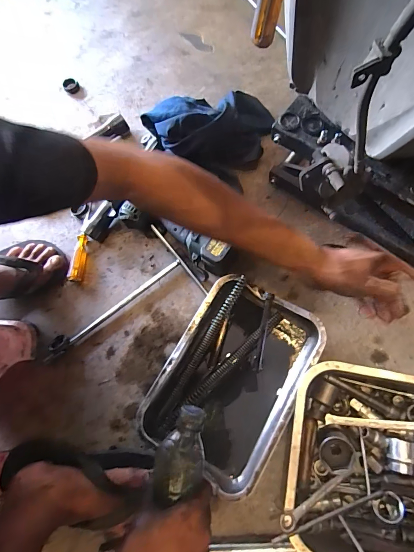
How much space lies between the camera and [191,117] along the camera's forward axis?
60.0 cm

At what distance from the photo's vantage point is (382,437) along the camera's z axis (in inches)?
19.47

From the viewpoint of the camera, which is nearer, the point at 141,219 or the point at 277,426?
the point at 277,426

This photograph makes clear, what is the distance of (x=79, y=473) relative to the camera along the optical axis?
0.51 metres

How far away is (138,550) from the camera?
12.29 inches

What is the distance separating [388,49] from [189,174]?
0.680 ft

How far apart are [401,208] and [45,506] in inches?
25.08

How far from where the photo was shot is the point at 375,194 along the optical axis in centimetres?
47.8

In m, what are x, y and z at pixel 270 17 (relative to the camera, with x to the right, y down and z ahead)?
(0.068, -0.268, 0.312)

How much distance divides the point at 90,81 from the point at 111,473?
2.955 ft

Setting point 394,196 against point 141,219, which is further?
point 141,219

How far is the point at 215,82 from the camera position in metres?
0.78

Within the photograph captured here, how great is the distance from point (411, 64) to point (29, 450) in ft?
2.59

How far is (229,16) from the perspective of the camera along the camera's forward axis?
0.81 meters

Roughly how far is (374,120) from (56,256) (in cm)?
60.7

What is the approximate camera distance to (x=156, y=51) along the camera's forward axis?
82.0 centimetres

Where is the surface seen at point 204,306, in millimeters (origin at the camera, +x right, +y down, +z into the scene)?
(1, 50, 572)

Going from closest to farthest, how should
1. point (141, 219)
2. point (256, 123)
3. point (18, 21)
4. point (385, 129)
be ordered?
point (385, 129), point (141, 219), point (256, 123), point (18, 21)

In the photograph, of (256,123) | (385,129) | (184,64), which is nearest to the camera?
(385,129)

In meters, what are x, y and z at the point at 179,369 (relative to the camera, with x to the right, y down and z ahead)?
(-0.043, 0.156, 0.570)

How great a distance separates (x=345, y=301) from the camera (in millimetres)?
584

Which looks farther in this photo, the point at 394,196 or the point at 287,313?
the point at 287,313

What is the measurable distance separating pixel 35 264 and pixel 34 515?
399 millimetres
